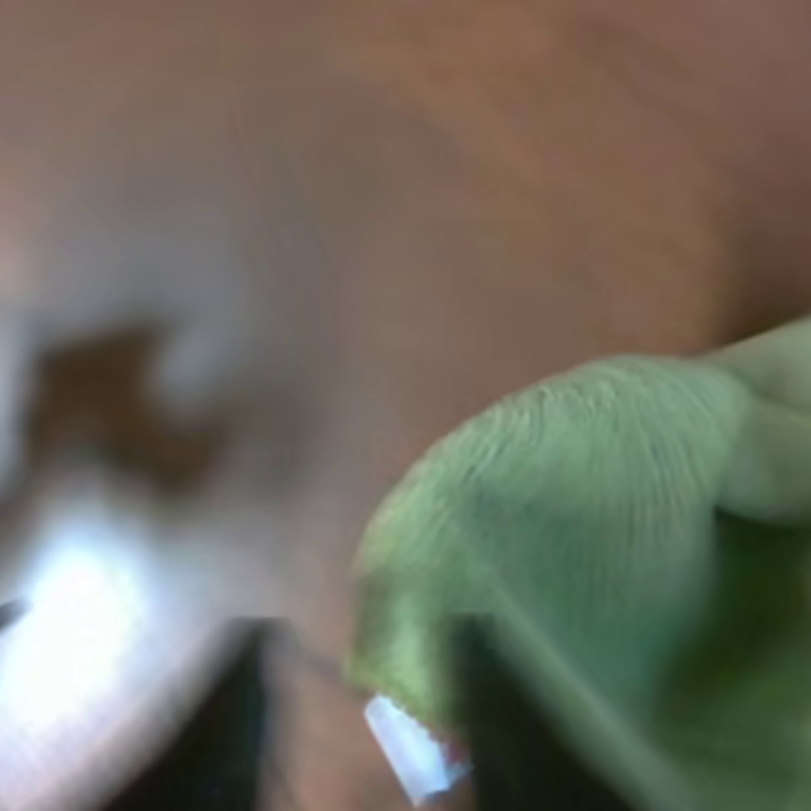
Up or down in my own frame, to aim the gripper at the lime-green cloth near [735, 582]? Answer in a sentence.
In the gripper's own frame, pointing straight at the lime-green cloth near [735, 582] requires the gripper to move down.
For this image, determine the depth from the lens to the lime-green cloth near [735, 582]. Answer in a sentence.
The lime-green cloth is at a depth of 303 mm.
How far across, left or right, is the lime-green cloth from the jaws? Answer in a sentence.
Centering the tool tip on the lime-green cloth calls for a sideways translation of 157 mm to the right.
